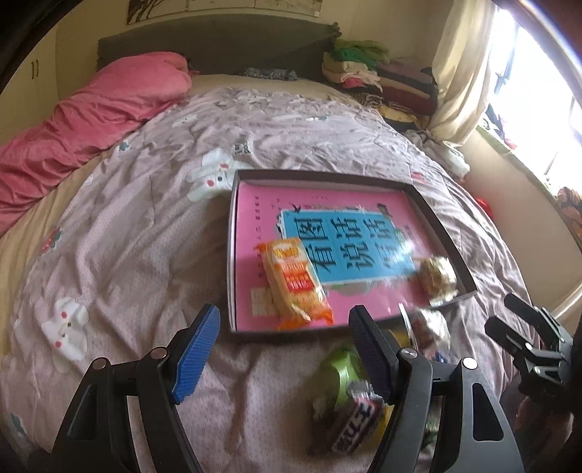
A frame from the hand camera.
The range from the camera to the spot at [309, 101] is 74.7 cm.
The camera depth at the spot at [261, 436] is 12.8 cm.
Depth comparison of the spot at [285, 298] and the spot at [203, 230]: the farther is the spot at [203, 230].
The spot at [395, 354] is at a depth of 7.1 cm.
The camera's distance to the spot at [234, 276] is greater than its distance to the spot at [438, 321] by 5.9 cm.
From the spot at [203, 230] to the spot at [285, 298] it is 13.2 cm.
